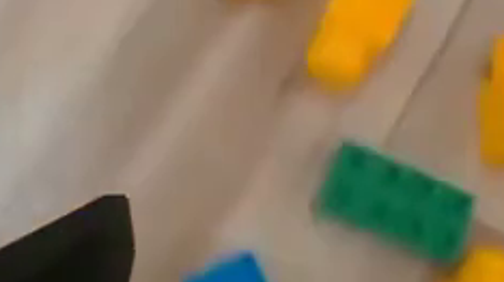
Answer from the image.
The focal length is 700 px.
[request] For grasp planning: is the width of the green brick at (395,201) more than 67 millimeters? True or false?
[reply] false
[request] Left or right: in which direction does the green brick at (395,201) need to move to be horizontally centred, with the camera kept still?
[reply] left
